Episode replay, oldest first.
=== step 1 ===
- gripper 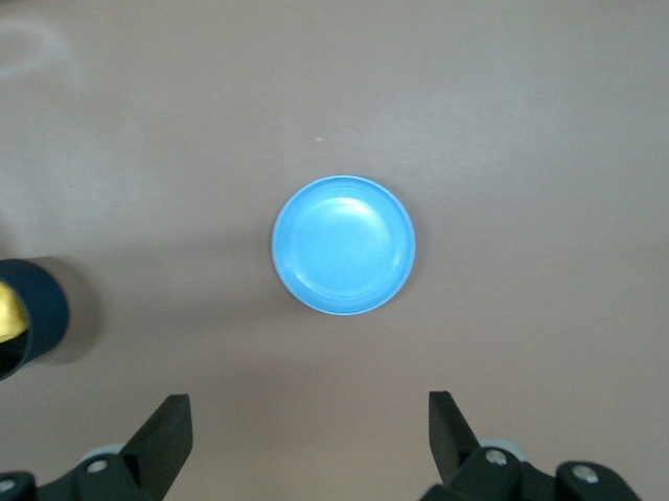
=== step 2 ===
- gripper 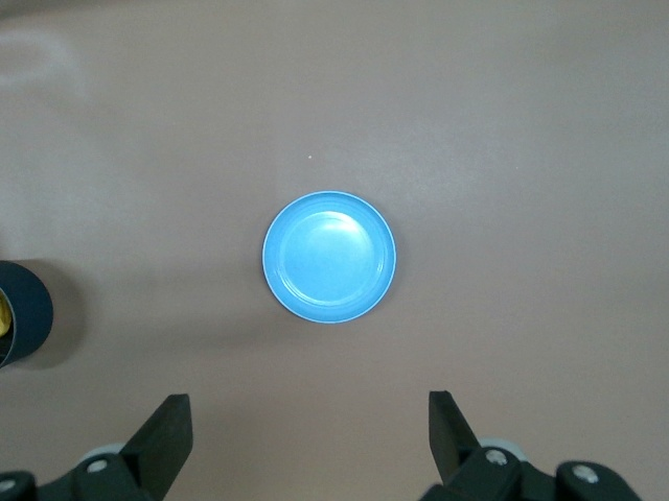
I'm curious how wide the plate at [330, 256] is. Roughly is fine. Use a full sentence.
The physical width of the plate at [330, 256] comes out to 0.20 m.

